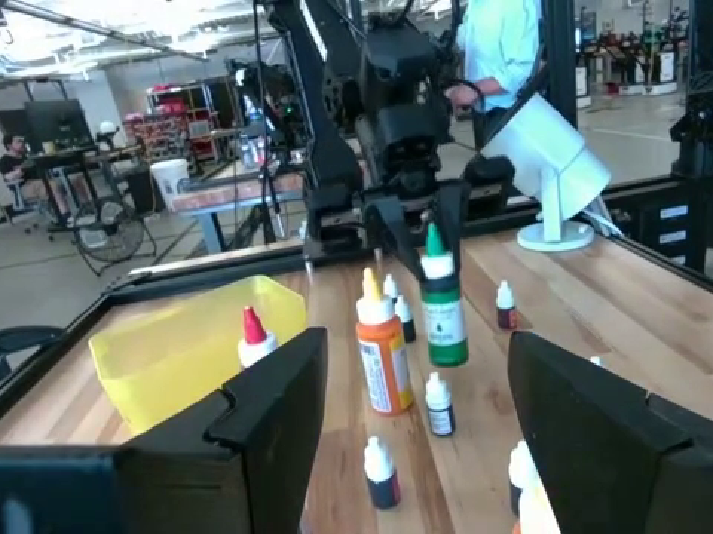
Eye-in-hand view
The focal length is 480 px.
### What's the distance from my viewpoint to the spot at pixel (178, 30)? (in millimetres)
4081 millimetres

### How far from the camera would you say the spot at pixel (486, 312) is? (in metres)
0.519 metres

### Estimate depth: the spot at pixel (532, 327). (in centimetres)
47.4 centimetres

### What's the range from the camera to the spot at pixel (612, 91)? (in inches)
156.3 inches

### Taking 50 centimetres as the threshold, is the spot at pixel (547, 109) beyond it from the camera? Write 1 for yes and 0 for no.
1

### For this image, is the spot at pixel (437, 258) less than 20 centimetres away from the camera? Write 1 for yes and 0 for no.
0

